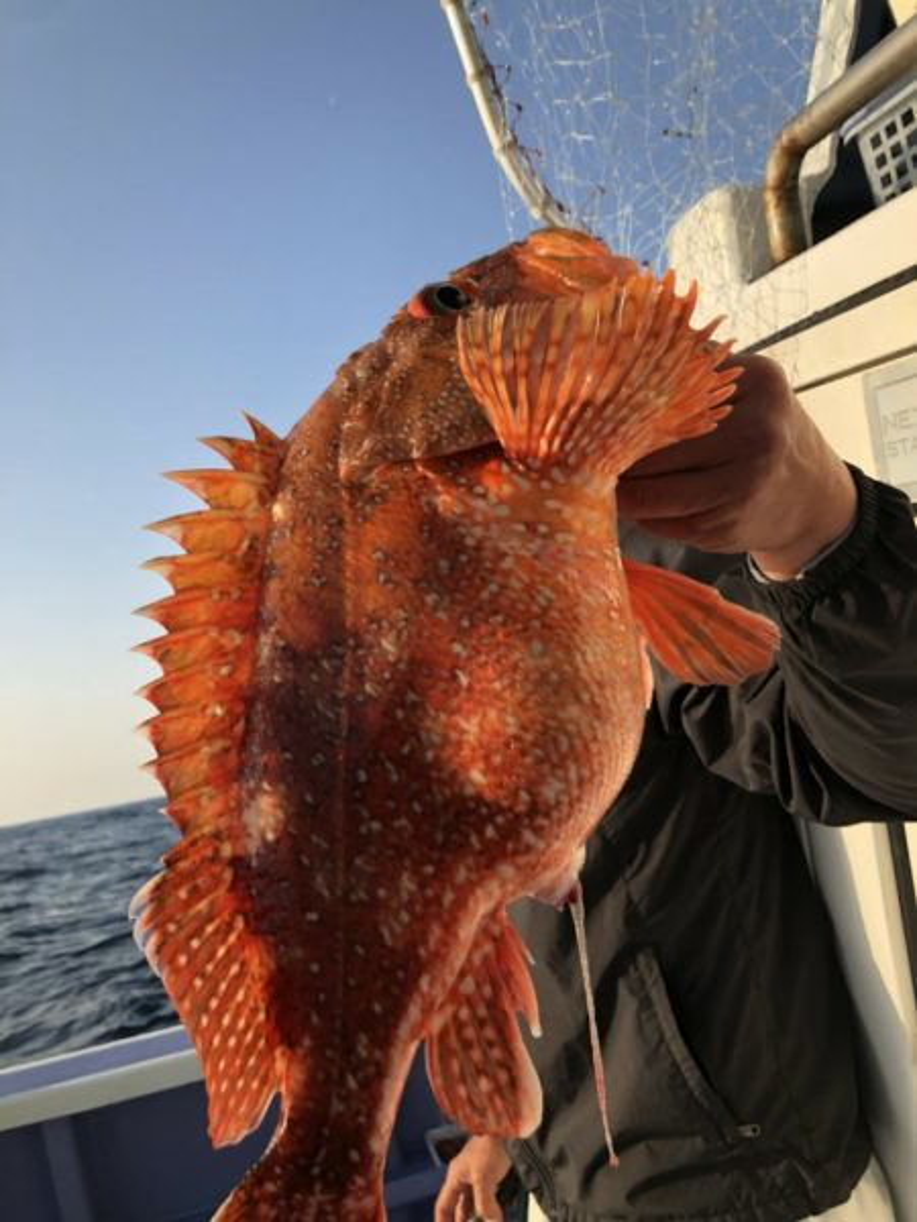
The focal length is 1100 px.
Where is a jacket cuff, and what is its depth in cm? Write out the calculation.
Location: (830, 561)
Opposite edges: (775, 607), (879, 485)
Size in pixels = sqrt((879 - 775)^2 + (607 - 485)^2) = 160 px
Real size: about 8.1 cm
Depth = focal length * real size / size in pixels = 1100 * 8.1 / 160 = 55.7 cm
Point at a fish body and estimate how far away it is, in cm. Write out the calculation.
Location: (414, 703)
Opposite edges: (259, 1216), (553, 231)
Size in pixels = sqrt((553 - 259)^2 + (1216 - 231)^2) = 1028 px
Real size: about 40.5 cm
Depth = focal length * real size / size in pixels = 1100 * 40.5 / 1028 = 43.3 cm
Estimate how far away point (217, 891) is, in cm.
43.9
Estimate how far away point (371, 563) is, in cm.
44.2
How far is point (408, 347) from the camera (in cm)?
48.4
